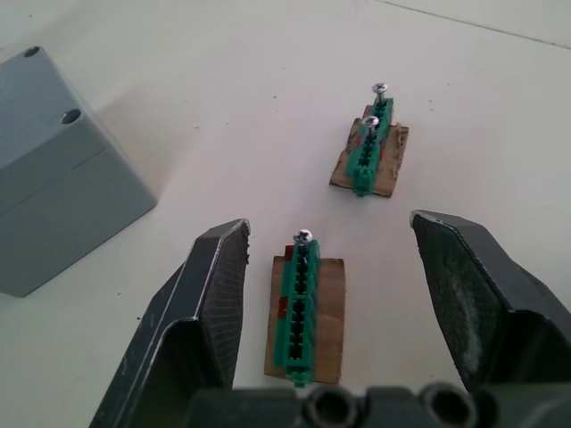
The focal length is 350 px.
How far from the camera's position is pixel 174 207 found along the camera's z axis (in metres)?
0.16

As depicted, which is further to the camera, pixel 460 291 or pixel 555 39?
pixel 555 39

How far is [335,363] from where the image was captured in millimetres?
109

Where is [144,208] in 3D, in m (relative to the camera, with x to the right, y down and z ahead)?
(-0.063, -0.001, 0.156)

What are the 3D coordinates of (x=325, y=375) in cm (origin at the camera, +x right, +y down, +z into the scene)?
(1.2, 5.1, 10.8)

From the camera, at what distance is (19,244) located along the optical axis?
13.4 cm

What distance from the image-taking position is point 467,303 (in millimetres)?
70

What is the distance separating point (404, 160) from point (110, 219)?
130mm

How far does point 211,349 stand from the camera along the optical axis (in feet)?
0.21

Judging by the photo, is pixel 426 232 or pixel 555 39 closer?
pixel 426 232

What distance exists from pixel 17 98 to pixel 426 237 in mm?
156

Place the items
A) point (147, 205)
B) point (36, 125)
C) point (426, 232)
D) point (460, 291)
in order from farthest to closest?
point (147, 205)
point (36, 125)
point (426, 232)
point (460, 291)

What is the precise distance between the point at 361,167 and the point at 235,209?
5.6 centimetres

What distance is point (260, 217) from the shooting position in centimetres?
14.6

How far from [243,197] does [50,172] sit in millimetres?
72

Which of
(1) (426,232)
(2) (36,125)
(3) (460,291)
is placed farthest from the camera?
(2) (36,125)

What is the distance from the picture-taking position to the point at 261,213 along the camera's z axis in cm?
14.7

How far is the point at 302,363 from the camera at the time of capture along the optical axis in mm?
99

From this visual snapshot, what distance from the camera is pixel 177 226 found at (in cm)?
15.0

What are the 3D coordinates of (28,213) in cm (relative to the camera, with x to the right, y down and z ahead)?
(-9.5, 0.1, 12.8)

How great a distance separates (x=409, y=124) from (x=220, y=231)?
0.366 feet

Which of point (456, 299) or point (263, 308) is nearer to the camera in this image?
point (456, 299)

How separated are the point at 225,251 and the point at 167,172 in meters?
0.10
